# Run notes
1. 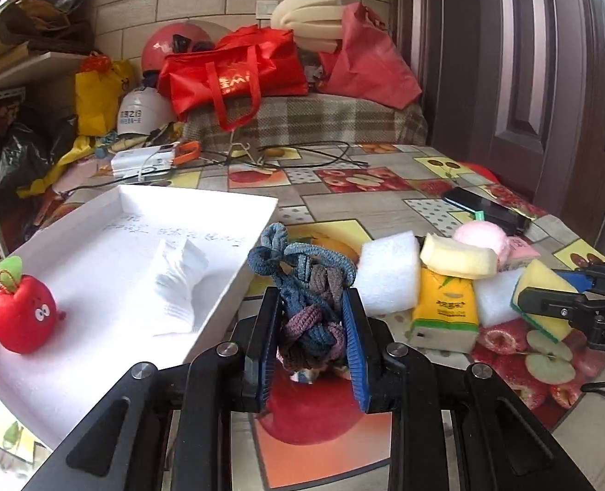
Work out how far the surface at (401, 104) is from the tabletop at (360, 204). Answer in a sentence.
Measured in 3D, the distance from the surface at (401, 104) to the tabletop at (360, 204) is 19.7 inches.
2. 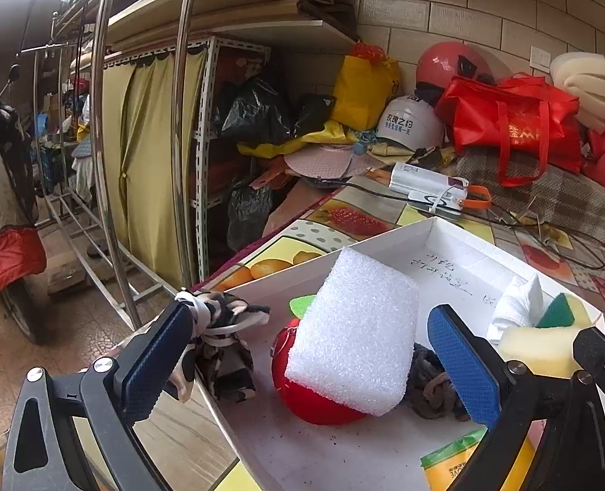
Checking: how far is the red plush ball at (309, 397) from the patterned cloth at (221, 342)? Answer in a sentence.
Measured point to point, the red plush ball at (309, 397) and the patterned cloth at (221, 342) are 1.9 inches apart.
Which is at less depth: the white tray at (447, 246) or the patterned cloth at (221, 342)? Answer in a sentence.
In the depth comparison of the white tray at (447, 246) and the patterned cloth at (221, 342), the closer one is the patterned cloth.
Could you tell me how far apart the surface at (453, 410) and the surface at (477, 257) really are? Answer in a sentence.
A string stretched from the surface at (453, 410) to the surface at (477, 257) would measure 7.6 inches.
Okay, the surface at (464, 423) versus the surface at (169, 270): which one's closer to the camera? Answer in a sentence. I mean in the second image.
Weighing the surface at (464, 423) against the surface at (169, 270) for camera distance, the nearer is the surface at (464, 423).
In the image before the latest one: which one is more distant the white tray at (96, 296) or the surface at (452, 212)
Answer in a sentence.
Seen from the camera, of the white tray at (96, 296) and the surface at (452, 212) the further one is the surface at (452, 212).
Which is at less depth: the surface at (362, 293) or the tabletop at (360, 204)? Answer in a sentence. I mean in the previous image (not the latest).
Of the surface at (362, 293) and the tabletop at (360, 204), nearest the camera position is the surface at (362, 293).
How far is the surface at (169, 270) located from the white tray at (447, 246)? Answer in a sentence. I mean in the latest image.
The 3D distance between the surface at (169, 270) and the white tray at (447, 246) comes to 43.3 inches.
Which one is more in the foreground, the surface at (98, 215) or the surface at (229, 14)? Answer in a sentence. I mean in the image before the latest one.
Of the surface at (98, 215) and the surface at (229, 14), nearest the camera position is the surface at (98, 215).
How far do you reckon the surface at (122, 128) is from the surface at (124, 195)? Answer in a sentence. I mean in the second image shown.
The surface at (122, 128) and the surface at (124, 195) sit about 12.4 inches from each other.
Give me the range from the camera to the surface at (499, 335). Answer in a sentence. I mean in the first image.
The surface at (499, 335) sits 7.5 inches from the camera.
